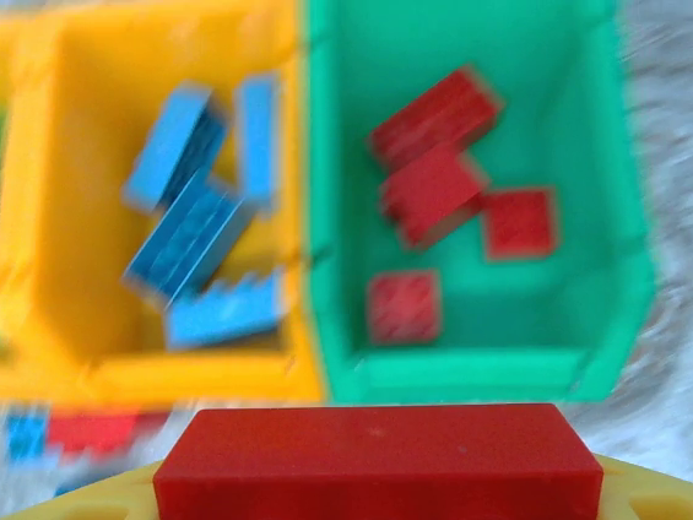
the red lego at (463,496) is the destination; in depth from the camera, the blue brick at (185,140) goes closer
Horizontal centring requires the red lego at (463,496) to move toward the left.
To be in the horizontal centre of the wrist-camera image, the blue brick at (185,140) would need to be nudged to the right.
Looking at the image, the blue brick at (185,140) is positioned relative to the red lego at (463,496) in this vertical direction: up.
